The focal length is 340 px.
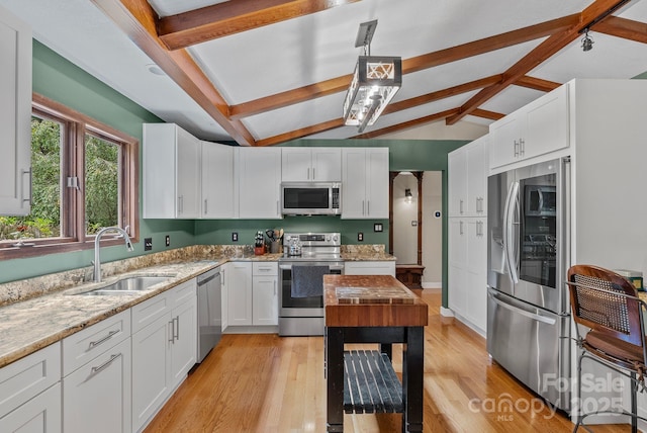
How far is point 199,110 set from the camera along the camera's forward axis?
3.12 m

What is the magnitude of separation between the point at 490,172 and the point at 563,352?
5.56 ft

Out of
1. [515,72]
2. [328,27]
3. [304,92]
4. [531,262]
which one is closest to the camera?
[328,27]

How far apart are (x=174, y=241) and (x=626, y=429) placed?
166 inches

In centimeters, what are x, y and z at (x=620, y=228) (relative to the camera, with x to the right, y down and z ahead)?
(197, 8, 223)

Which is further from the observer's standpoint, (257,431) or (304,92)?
(304,92)

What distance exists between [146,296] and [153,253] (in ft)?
5.07

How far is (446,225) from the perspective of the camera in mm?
4707

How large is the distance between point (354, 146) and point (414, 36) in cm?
211

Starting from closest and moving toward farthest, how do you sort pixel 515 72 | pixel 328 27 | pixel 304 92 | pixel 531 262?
pixel 328 27 → pixel 531 262 → pixel 304 92 → pixel 515 72

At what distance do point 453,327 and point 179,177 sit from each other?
3.63 metres

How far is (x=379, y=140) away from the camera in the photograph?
4652 mm

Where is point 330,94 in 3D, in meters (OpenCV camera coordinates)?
(0.06, -1.14, 3.15)

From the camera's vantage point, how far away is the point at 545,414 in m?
2.35

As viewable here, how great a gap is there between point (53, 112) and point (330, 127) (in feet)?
9.44

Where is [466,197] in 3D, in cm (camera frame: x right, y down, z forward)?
(170, -22, 399)

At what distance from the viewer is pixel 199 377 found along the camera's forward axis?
287 centimetres

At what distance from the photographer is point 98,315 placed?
5.17 ft

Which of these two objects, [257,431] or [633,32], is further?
[633,32]

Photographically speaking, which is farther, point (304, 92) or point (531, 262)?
point (304, 92)

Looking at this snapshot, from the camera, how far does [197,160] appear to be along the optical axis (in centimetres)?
377

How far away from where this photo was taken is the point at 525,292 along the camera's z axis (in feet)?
8.57

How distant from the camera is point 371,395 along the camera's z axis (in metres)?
2.03
